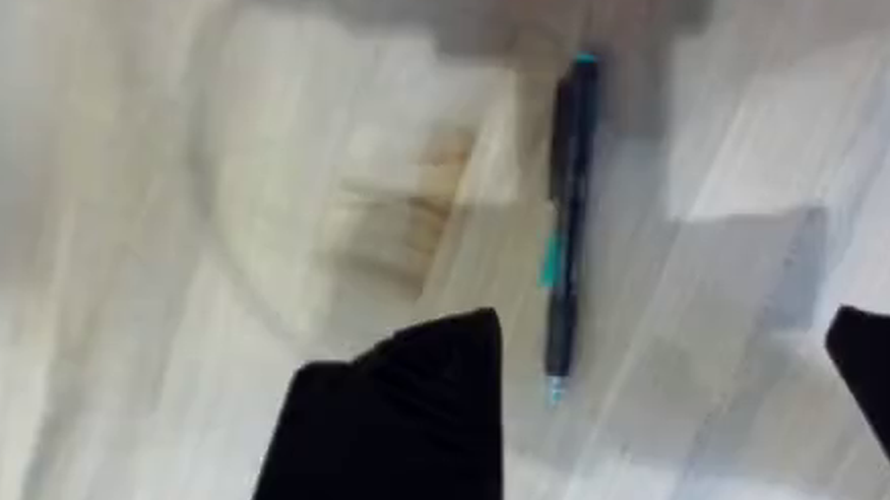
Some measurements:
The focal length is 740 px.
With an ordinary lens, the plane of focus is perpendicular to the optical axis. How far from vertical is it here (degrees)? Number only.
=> 77
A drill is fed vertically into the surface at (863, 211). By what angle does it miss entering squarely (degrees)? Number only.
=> 0
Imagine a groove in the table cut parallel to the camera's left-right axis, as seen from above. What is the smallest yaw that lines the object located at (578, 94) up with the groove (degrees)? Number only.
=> 87
